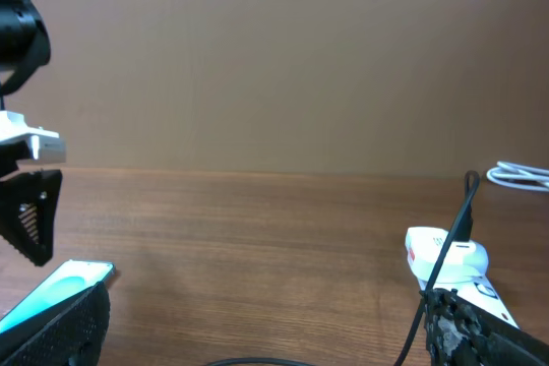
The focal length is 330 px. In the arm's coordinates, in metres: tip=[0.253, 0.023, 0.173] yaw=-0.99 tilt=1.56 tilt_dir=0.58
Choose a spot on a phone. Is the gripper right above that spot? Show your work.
Phone: pixel (78, 275)
Going straight down, the gripper lands: below the image
Error right in the image ≈ -0.220 m
Error up in the image ≈ 0.220 m
Image right, in the arm's axes = (cos(yaw), sin(yaw)) = (cos(-0.99), sin(-0.99)) = (0.549, -0.836)
Image up, in the arm's axes = (-sin(yaw), cos(yaw)) = (0.836, 0.549)
Move = error right * image right + error up * image up = -0.220 * (0.549, -0.836) + 0.220 * (0.836, 0.549) = (0.063, 0.305) m
Goal = tip + move = (0.253, 0.023) + (0.063, 0.305) = (0.316, 0.328) m
Length of the move = sqrt(0.063^2 + 0.305^2) = 0.311 m
Lined up (within 0.02 m)? 0.311 >= 0.02, so no
